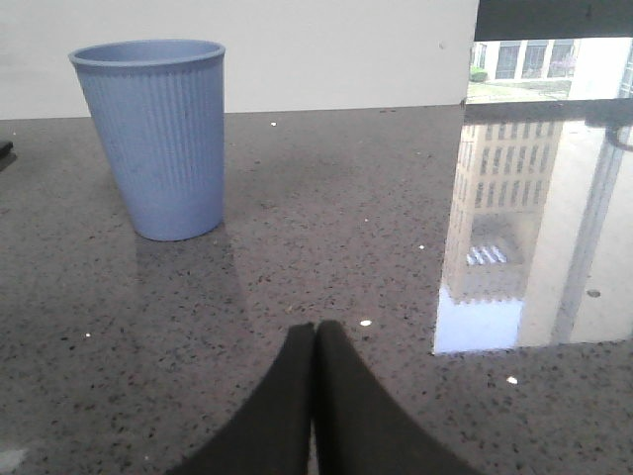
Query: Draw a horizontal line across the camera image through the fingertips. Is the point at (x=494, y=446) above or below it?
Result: In the camera image, the point at (x=494, y=446) is below the fingertips.
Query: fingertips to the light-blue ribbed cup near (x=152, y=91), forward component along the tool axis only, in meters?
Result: That'd be 0.155 m.
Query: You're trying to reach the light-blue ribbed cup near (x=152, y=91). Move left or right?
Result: My answer: left.
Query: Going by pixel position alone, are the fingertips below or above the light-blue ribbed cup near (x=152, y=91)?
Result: The fingertips appear below the light-blue ribbed cup near (x=152, y=91) in the picture.
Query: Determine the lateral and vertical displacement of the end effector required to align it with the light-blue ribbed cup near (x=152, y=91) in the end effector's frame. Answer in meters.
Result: Shift 0.082 m to the left and 0.049 m up.
